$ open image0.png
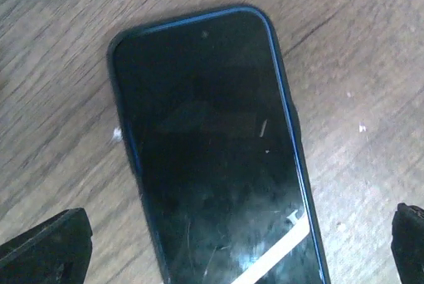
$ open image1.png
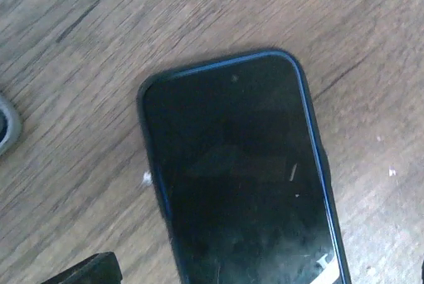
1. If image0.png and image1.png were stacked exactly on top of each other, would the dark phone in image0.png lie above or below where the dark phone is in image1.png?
Above
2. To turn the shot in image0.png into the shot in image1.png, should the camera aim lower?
No
